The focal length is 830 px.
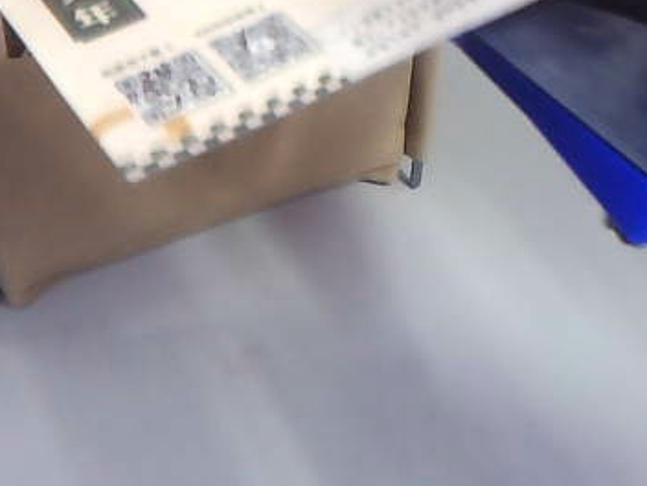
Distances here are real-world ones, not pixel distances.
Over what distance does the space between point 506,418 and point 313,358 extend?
7.7 centimetres

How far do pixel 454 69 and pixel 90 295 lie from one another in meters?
0.236

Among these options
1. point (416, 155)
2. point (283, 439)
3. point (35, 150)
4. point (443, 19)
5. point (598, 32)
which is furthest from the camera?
point (416, 155)

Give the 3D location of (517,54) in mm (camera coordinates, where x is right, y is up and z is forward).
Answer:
(44, 43, 188)

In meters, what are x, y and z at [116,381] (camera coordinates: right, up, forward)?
(-0.066, -0.044, 0.274)

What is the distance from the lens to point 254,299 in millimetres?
310

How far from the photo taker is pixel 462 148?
1.312ft

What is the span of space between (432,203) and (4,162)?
18.6cm

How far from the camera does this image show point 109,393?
27.2 centimetres

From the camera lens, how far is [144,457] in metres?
0.262

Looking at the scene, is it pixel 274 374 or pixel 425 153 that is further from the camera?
pixel 425 153

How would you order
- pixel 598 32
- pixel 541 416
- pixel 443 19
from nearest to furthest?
pixel 443 19 < pixel 598 32 < pixel 541 416

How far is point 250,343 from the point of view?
0.298m

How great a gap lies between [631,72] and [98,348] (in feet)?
0.610

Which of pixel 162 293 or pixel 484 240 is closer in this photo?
pixel 162 293

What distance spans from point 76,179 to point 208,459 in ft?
0.315

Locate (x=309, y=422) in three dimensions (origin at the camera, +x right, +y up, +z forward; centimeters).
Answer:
(-0.5, -6.1, 28.5)

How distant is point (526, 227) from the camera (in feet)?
1.242

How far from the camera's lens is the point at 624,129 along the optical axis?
0.186 metres

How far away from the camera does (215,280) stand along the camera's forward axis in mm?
310

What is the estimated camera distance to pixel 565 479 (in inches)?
11.84

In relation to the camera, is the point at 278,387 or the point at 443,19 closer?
the point at 443,19
